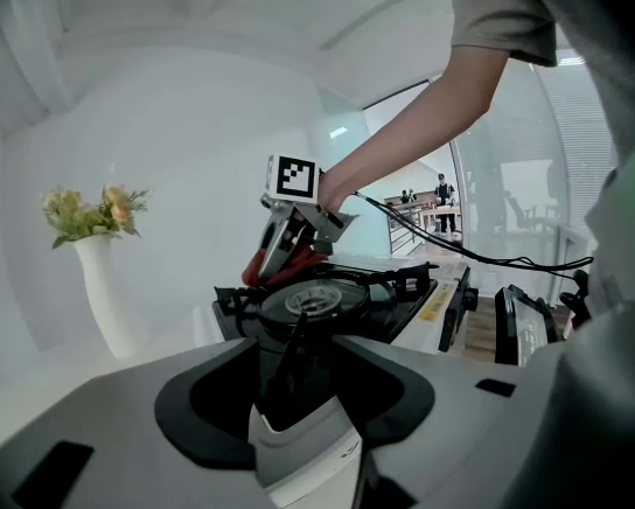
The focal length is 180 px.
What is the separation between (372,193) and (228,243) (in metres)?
1.65

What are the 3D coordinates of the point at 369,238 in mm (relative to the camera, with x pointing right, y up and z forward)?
(556, 166, 1868)

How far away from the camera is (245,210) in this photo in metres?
1.02

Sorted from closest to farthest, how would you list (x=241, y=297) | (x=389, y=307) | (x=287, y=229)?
(x=389, y=307) < (x=241, y=297) < (x=287, y=229)

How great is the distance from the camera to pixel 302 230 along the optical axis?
26.5 cm

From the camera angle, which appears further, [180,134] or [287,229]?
[180,134]

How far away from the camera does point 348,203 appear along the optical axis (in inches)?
63.25

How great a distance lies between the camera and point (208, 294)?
2.947 ft

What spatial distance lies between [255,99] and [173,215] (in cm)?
100.3

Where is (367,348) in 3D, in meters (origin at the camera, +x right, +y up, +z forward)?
(0.025, -0.045, 0.079)

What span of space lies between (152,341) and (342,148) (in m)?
1.90

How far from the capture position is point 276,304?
200 millimetres

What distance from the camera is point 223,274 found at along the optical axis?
956 mm

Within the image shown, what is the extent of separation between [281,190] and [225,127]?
1.10m

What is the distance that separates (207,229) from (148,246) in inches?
13.18

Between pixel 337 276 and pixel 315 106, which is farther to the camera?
pixel 315 106

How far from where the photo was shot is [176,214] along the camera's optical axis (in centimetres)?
75.9

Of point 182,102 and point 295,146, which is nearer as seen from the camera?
point 182,102

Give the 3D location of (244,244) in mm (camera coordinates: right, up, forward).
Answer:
(-453, 61, 1036)

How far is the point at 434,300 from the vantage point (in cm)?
16.0

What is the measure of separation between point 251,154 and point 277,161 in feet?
3.40

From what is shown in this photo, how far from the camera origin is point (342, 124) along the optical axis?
1.57 m

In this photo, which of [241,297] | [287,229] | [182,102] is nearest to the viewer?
[241,297]
